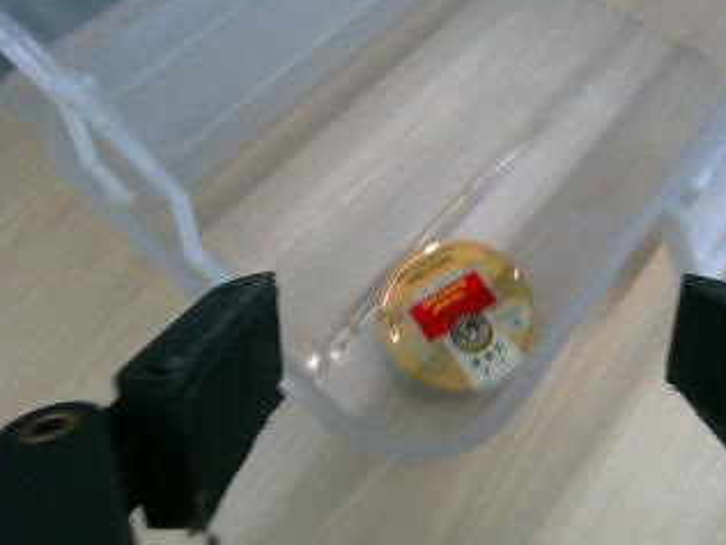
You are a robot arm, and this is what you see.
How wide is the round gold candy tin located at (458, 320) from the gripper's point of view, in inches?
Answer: I'd estimate 2.7 inches.
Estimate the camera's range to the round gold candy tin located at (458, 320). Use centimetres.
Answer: Approximately 22.5 centimetres.
